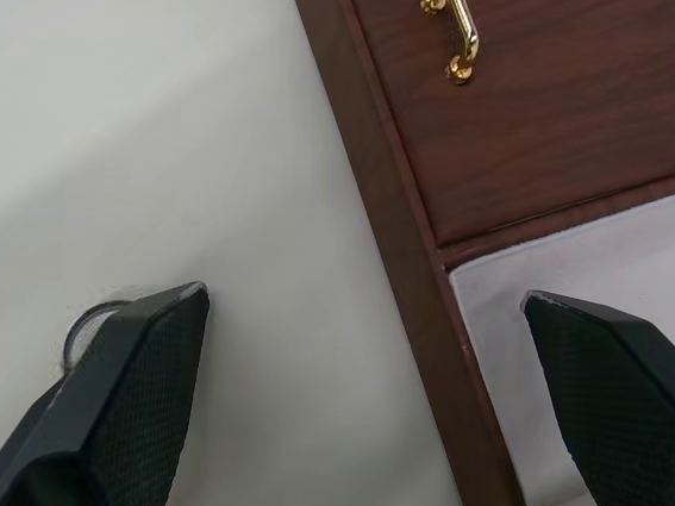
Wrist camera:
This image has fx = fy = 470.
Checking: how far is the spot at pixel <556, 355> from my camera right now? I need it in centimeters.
Roughly 8.7 cm from the viewpoint.
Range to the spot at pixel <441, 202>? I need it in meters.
0.093 m or so.
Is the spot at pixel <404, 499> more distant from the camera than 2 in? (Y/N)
Y
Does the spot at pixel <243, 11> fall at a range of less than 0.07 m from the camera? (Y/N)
N
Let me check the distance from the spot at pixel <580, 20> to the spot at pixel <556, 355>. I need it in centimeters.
~7.5 cm
